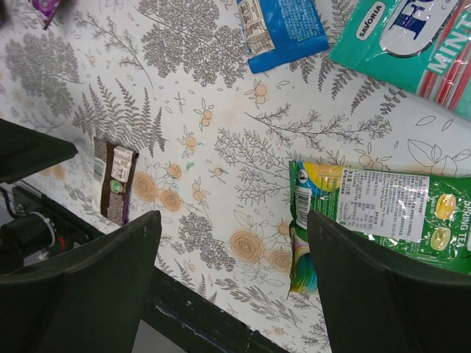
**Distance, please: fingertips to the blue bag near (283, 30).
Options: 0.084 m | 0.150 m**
0.150 m

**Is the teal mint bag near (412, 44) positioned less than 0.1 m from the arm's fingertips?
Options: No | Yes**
No

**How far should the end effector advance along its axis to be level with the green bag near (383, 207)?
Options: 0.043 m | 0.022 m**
0.043 m

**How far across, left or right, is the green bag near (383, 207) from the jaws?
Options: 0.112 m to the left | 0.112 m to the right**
0.112 m to the right

